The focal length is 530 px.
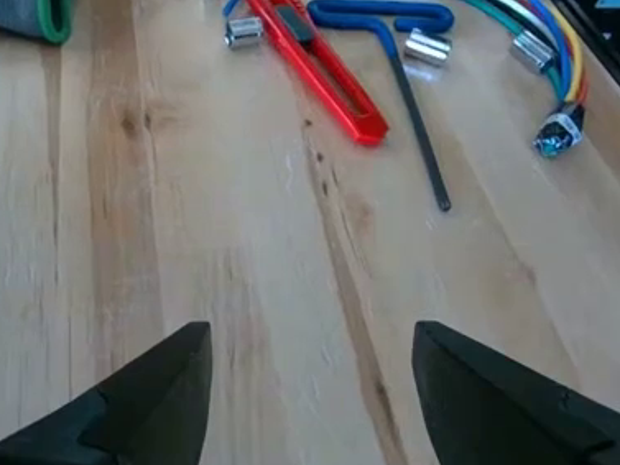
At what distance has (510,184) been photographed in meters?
0.304

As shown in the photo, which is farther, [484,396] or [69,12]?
[69,12]

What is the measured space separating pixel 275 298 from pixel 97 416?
0.175 m

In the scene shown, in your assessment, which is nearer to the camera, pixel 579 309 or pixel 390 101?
pixel 579 309

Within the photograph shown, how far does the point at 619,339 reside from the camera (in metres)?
0.256

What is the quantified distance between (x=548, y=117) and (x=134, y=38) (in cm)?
25.9

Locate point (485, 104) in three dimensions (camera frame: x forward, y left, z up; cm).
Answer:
(34.1, -10.8, 7.9)

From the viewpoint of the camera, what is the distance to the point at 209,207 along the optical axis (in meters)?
0.260

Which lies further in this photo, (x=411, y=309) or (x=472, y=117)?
(x=472, y=117)

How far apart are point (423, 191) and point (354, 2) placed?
15.9 cm

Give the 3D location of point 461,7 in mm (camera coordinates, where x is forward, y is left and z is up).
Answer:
(401, -109, 164)

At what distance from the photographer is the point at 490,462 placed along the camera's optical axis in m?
0.078

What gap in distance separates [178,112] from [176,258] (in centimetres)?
9.6

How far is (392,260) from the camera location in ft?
0.854

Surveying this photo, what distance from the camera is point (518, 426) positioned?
0.071 meters

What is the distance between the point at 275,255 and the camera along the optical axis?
25.1 centimetres

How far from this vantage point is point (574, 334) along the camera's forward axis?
0.254 meters

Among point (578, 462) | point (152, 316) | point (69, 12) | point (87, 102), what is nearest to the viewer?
point (578, 462)

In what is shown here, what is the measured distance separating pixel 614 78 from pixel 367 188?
21.7cm

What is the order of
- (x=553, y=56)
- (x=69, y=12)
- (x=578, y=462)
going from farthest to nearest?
1. (x=553, y=56)
2. (x=69, y=12)
3. (x=578, y=462)

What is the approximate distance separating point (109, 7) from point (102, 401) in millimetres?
334

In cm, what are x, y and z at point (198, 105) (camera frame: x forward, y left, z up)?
(29.9, 6.3, 7.1)

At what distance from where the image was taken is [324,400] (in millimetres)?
214
